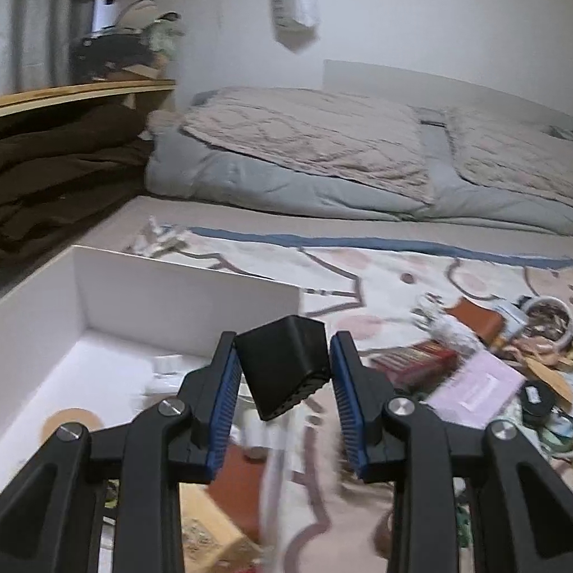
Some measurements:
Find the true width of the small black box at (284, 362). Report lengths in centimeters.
2.8 cm

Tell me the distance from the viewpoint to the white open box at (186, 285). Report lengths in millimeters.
About 339 mm from the camera.

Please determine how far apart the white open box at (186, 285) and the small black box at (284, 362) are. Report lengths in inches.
My estimate is 10.1 in.

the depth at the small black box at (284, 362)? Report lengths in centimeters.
It's roughly 10.3 cm from the lens.

